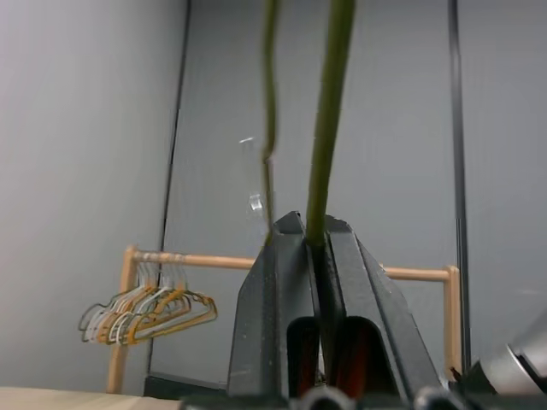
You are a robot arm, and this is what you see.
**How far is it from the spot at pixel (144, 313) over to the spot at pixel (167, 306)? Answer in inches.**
Roughly 3.2in in a straight line.

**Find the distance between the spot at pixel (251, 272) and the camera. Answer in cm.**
Somewhere near 7.2cm.

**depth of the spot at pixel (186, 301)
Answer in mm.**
I'd say 874mm.

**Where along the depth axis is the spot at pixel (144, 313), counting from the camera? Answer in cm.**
Approximately 72.3cm.

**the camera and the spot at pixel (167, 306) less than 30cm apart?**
no

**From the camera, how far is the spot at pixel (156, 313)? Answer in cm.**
74.2cm or so.

